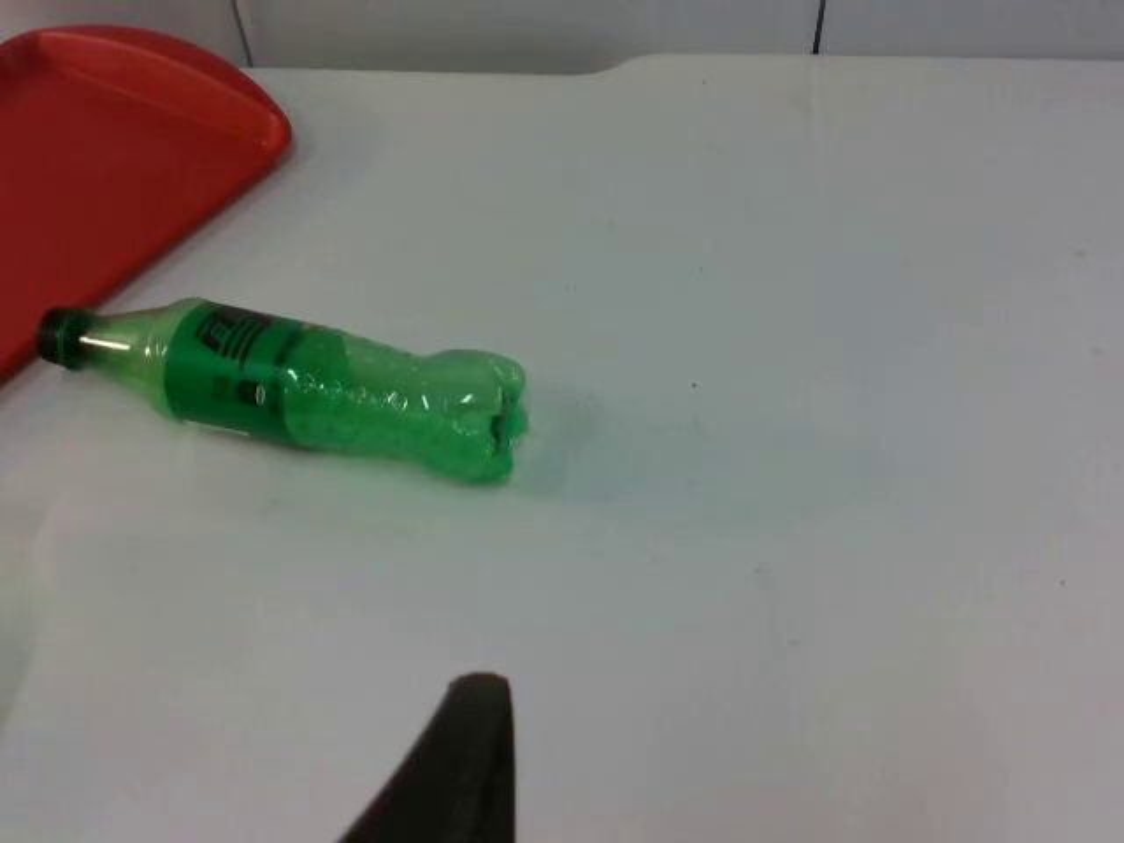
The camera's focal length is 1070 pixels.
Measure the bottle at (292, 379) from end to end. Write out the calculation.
Physical size: about 23.7 cm
Edges: (41, 327), (524, 427)
Size in the image = sqrt((524 - 41)^2 + (427 - 327)^2) = 493 px
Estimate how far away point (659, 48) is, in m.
0.732
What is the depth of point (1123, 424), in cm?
50.1
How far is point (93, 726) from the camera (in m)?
0.423
